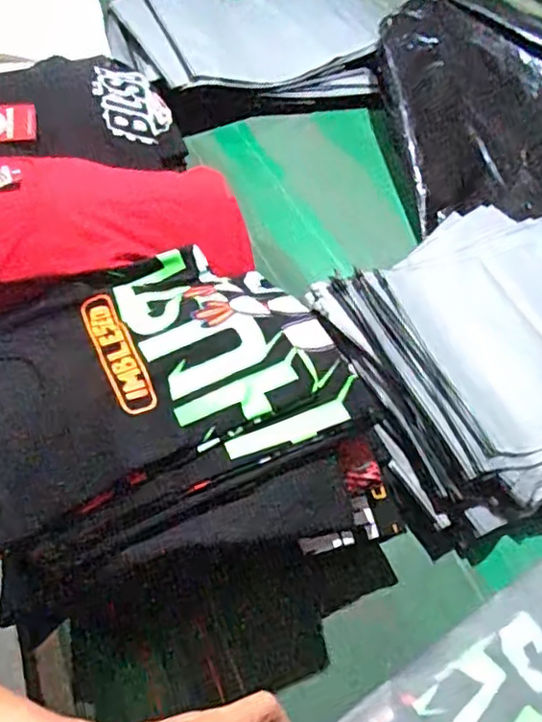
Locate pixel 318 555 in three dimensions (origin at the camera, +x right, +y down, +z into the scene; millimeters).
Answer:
(38, 156, 523)

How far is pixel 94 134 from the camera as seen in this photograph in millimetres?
744

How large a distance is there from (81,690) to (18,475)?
0.166m

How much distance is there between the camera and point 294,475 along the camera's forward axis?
1.631 ft

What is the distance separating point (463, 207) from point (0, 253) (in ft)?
2.023

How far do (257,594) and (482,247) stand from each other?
53.3 cm

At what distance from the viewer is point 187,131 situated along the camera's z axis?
1025 mm

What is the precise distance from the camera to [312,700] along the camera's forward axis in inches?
19.74

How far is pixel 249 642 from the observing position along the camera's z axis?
50.6cm

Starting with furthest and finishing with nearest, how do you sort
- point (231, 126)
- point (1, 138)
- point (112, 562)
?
1. point (231, 126)
2. point (1, 138)
3. point (112, 562)

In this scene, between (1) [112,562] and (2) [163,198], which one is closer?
(1) [112,562]

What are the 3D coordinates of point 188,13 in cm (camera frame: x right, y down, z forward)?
(-15.7, -65.9, 116.3)

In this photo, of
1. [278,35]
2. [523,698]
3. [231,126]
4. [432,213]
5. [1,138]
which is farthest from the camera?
[278,35]

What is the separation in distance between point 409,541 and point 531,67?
0.858 metres

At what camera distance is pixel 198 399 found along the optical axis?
0.494 m

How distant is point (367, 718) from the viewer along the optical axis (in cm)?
49.1

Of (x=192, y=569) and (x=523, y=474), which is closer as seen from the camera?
(x=192, y=569)

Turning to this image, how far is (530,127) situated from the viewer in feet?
3.232

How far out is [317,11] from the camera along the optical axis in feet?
4.364

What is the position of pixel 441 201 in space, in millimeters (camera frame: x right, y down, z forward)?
(236, -221, 870)

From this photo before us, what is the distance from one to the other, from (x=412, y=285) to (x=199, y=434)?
0.382m

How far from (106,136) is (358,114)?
1.632ft
